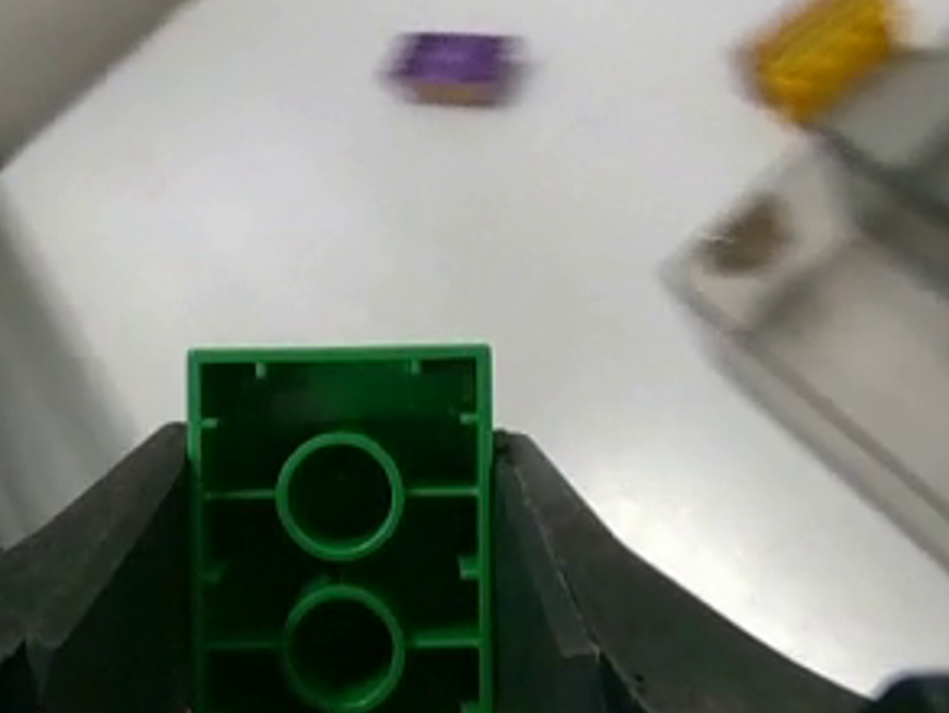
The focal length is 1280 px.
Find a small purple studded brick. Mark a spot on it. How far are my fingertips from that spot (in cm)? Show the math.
Where the fingertips would meet: pixel (344, 459), depth ≈ 14.9 cm
Small purple studded brick: pixel (448, 69), depth ≈ 63.6 cm
Forward = object depth − fingertip depth = 63.6 − 14.9 = 48.7 cm
Right of the fingertips ≈ 3.3 cm
Down from the fingertips ≈ -13.2 cm
Total distance = √(forward² + right² + down²) = √(48.7² + 3.3² + (-13.2)²) = 50.6 cm
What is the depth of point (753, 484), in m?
0.477
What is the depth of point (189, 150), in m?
0.723
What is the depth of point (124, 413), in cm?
64.0
